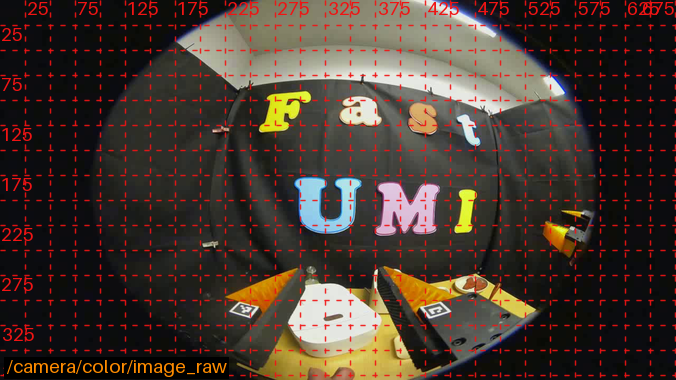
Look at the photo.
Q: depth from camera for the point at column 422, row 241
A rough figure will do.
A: 32 in
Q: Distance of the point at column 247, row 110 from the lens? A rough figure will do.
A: 33 in
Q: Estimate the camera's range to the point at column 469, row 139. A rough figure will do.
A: 33 in
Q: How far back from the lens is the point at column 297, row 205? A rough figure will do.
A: 32 in
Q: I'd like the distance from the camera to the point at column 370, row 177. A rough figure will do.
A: 33 in
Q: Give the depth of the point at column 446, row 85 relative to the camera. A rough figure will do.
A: 35 in
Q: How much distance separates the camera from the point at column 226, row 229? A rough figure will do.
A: 31 in
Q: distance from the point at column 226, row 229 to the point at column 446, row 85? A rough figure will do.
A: 77 in
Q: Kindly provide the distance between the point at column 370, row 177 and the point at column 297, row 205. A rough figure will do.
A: 16 in
